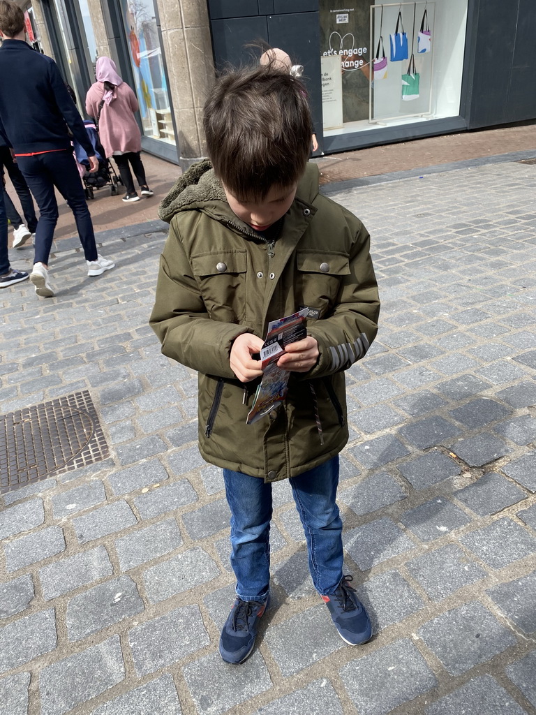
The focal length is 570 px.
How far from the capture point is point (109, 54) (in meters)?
12.9

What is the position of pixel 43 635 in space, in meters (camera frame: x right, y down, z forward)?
(-0.85, 1.05, 2.16)

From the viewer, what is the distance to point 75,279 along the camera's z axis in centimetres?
608

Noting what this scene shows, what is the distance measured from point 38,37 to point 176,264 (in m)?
22.4

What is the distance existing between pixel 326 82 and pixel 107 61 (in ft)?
15.3

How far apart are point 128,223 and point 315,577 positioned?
22.0 ft

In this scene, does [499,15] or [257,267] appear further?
[499,15]

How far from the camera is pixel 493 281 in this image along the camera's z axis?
16.0ft

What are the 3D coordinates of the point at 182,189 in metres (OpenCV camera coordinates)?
(-0.26, -0.52, 1.77)

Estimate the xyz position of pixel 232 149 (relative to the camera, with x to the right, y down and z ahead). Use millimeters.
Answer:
(-87, -506, 1386)

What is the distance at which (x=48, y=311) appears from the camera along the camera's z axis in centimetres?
530

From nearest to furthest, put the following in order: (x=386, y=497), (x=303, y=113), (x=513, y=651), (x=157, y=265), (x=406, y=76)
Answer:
(x=303, y=113), (x=513, y=651), (x=386, y=497), (x=157, y=265), (x=406, y=76)

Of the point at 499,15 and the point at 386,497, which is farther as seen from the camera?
the point at 499,15

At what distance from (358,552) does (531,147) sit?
33.8ft

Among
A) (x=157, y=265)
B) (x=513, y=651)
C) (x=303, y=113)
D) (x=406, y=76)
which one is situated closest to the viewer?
(x=303, y=113)

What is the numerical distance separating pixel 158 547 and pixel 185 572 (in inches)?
8.3

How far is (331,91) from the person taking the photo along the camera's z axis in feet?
37.6

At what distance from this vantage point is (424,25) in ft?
38.9

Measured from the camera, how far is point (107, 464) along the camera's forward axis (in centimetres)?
310

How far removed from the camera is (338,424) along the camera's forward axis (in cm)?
184

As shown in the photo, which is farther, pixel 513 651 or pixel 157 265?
pixel 157 265

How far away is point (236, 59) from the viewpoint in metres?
9.34

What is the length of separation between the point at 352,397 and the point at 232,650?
5.89 ft
